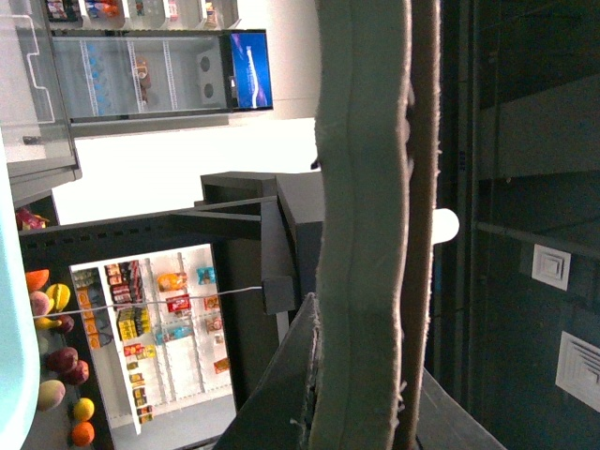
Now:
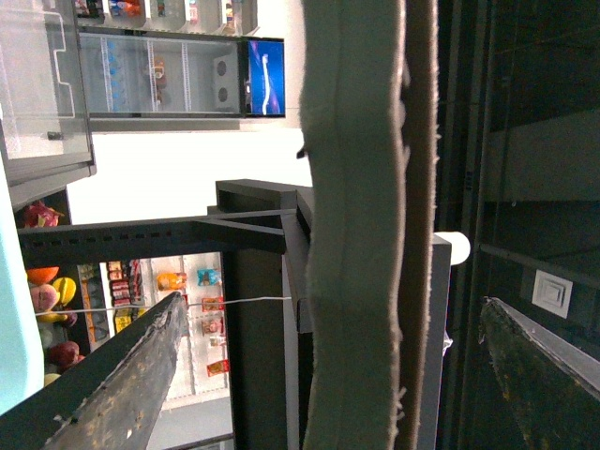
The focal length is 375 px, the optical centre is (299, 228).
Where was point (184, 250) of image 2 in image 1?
[170, 244]
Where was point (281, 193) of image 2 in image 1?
[263, 181]
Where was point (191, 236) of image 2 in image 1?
[172, 230]
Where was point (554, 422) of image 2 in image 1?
on the gripper
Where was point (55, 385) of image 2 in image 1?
on the gripper
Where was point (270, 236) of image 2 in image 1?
[247, 223]
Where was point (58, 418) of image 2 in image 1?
on the gripper
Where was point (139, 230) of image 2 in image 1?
[117, 227]
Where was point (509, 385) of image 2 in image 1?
on the gripper
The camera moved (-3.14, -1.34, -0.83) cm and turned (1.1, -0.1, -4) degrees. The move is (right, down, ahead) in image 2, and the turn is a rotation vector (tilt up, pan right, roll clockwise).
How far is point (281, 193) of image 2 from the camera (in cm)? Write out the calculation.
Match in image 1: (263, 181)
Lens distortion: small
Without the rotation = (263, 181) rotated by (-1.1, 0.1, 4) degrees = (267, 186)
Parallax in x = 267 - 281 = -14 px
Pixels from centre = 267 - 299 = -32 px
Depth = (focal length * move right - pixels from centre * move ahead) / parallax = (375 * (-3.14) - (-32) * (-0.83)) / (-14) = (-1177.5 - 26.56) / (-14) = -1204.06 / (-14) = 86.0 cm
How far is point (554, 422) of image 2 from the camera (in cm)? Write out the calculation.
Match in image 1: it moves with the camera, so can't triangulate
Estimated depth: about 7.4 cm
